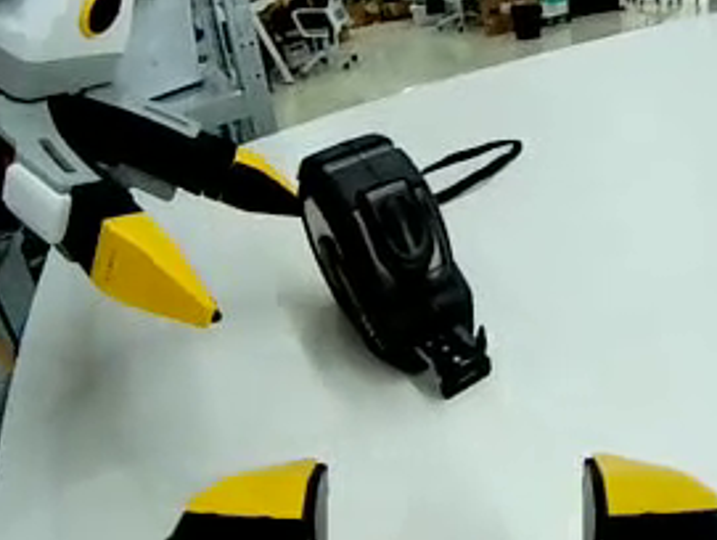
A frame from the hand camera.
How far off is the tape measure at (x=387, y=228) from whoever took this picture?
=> Its depth is about 8.1in.
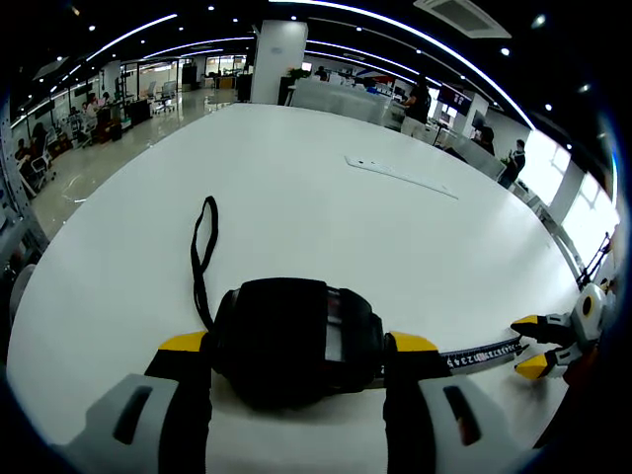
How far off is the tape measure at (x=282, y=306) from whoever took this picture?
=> Its depth is about 2.8in.
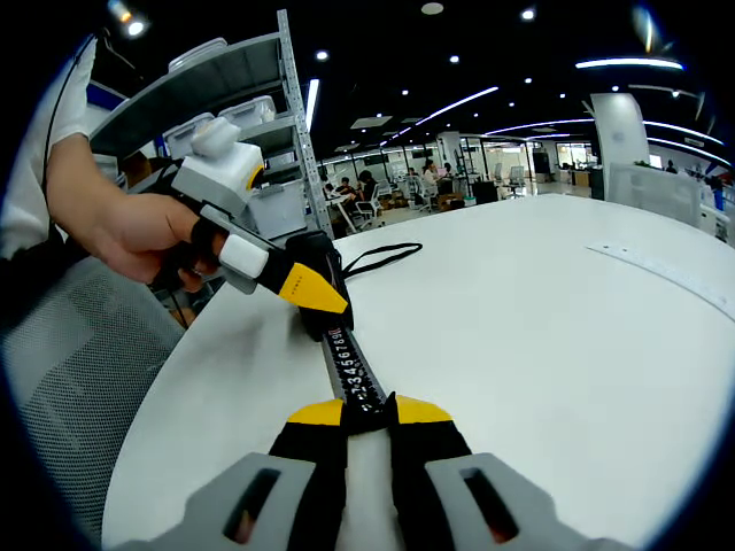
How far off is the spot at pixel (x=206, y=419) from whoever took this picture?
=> Its depth is about 5.0in.
